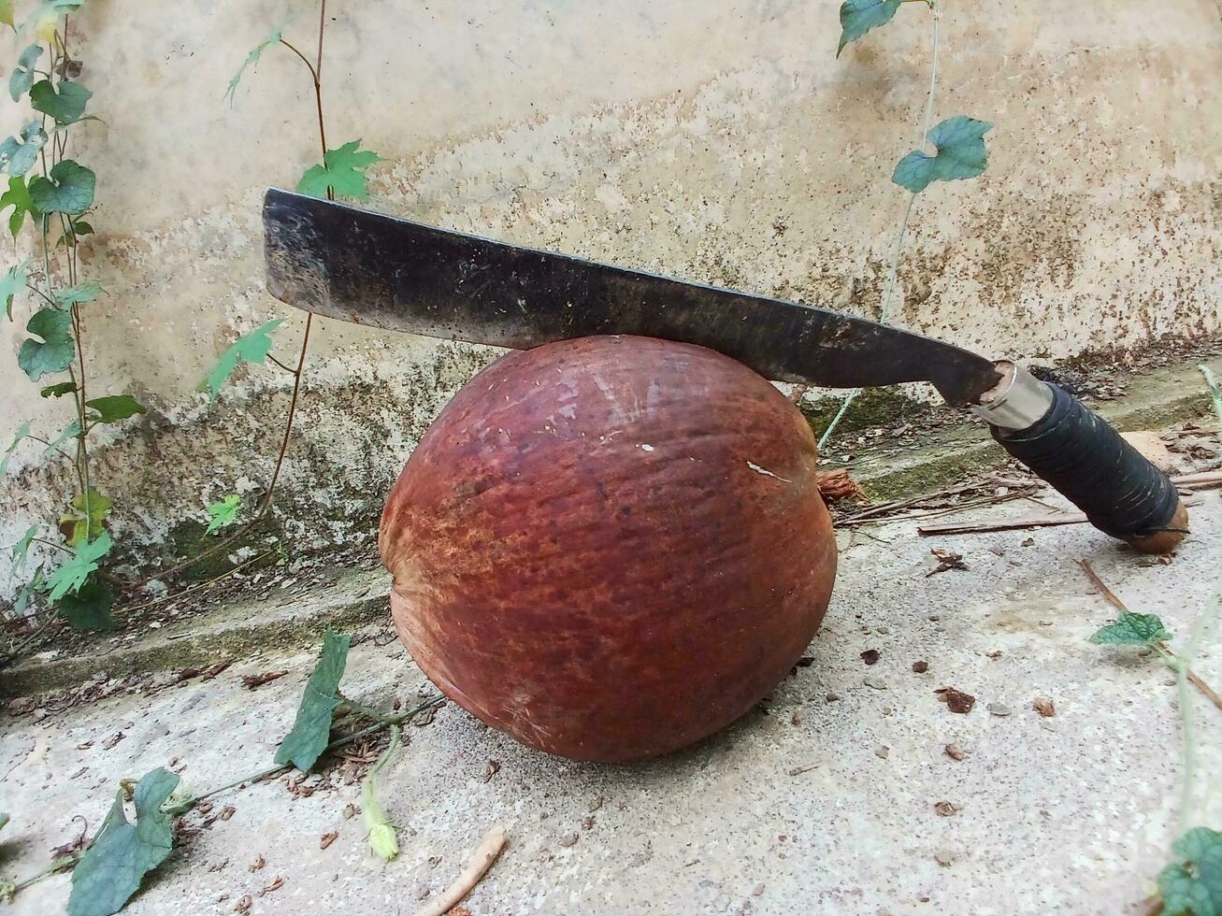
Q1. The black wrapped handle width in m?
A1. 0.035

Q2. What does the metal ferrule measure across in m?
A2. 0.030

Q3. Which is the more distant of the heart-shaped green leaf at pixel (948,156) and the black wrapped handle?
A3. heart-shaped green leaf

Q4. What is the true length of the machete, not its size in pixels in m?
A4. 0.401

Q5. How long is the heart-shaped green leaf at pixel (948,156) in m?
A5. 0.064

